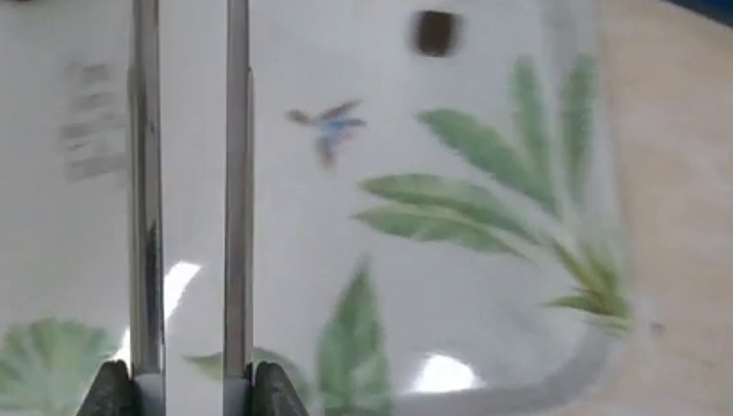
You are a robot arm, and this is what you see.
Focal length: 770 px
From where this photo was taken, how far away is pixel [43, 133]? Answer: 32.6 centimetres.
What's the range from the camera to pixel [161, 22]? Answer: 33.9 centimetres.
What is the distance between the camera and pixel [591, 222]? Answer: 34.5 centimetres.
